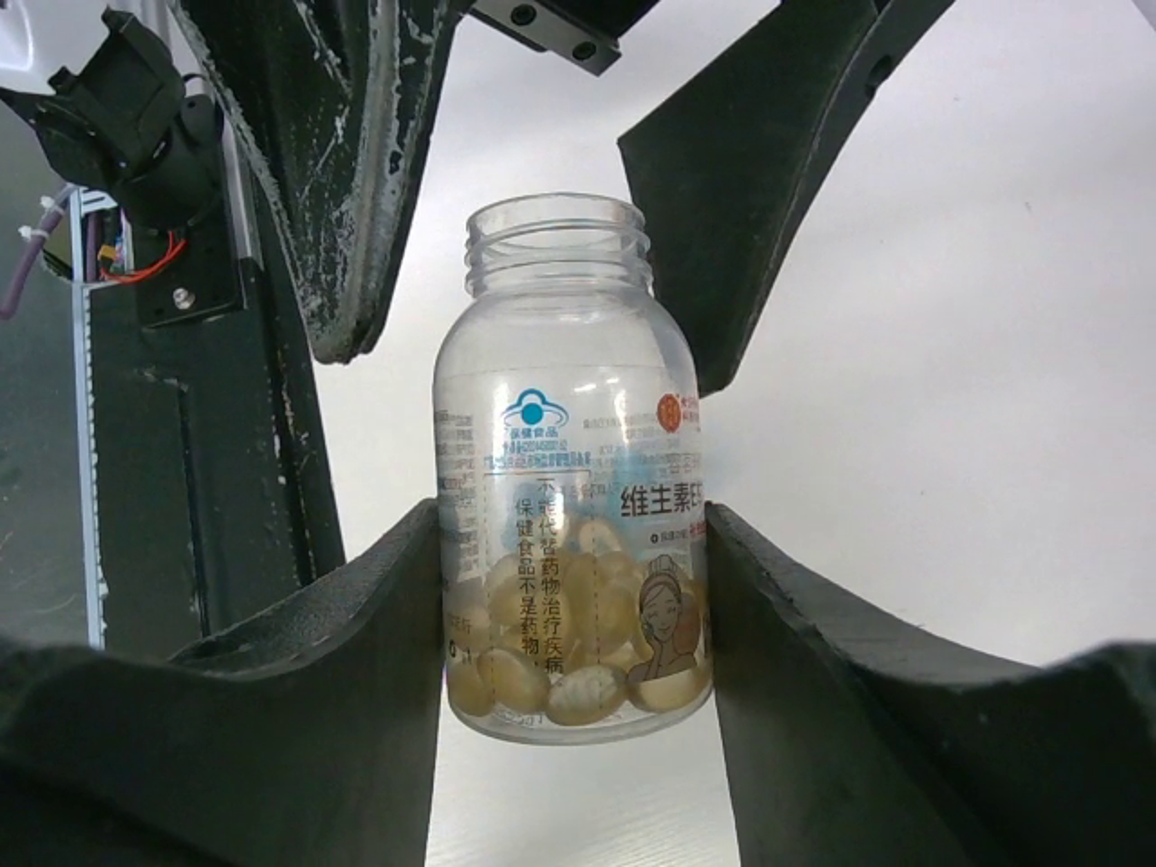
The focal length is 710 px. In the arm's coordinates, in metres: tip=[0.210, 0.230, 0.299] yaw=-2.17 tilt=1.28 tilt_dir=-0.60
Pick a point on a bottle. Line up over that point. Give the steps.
Bottle: pixel (564, 380)
Going straight down, the gripper lands at: (580, 517)
Gap right in the image ≈ -0.002 m
Gap up in the image ≈ 0.011 m
Image right, in the arm's axes = (cos(yaw), sin(yaw)) = (cos(-2.17), sin(-2.17)) = (-0.564, -0.826)
Image up, in the arm's axes = (-sin(yaw), cos(yaw)) = (0.826, -0.564)
Move = gap right × image right + gap up × image up = -0.002 × (-0.564, -0.826) + 0.011 × (0.826, -0.564) = (0.010, -0.005) m
Goal = tip + move = (0.210, 0.230) + (0.010, -0.005) = (0.220, 0.225) m
Distance to move = √(0.010² + (-0.005)²) = 0.011 m
Lined up before the move (within 0.02 m)? 0.011 < 0.02, so yes
